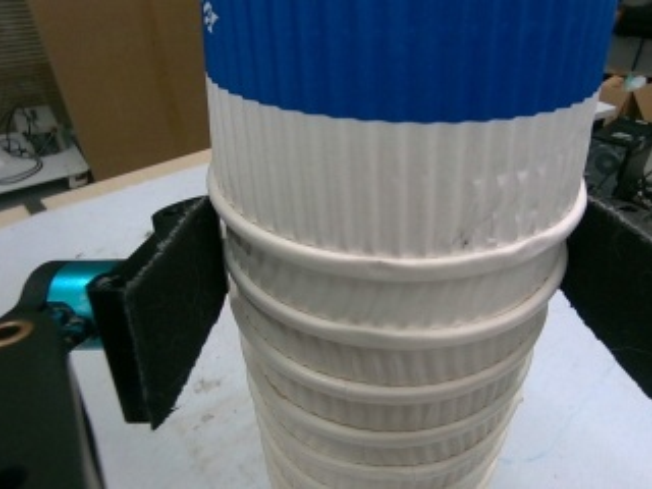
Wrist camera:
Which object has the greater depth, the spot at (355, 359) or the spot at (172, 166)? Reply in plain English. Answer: Of the pair the spot at (355, 359) and the spot at (172, 166), the one farther out is the spot at (172, 166).
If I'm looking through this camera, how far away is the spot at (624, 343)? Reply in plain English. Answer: The spot at (624, 343) is at a depth of 3.2 inches.
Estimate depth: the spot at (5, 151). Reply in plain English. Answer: The z-distance from the camera to the spot at (5, 151) is 81.5 inches.
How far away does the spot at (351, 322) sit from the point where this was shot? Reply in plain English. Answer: The z-distance from the camera to the spot at (351, 322) is 3.0 inches.
